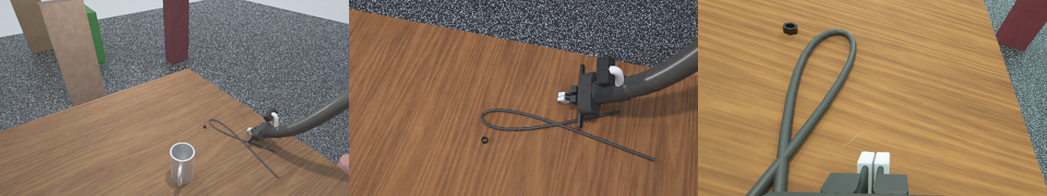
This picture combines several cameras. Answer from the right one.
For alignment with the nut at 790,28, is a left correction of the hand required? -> Yes.
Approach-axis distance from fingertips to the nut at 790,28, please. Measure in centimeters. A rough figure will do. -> 10 cm.
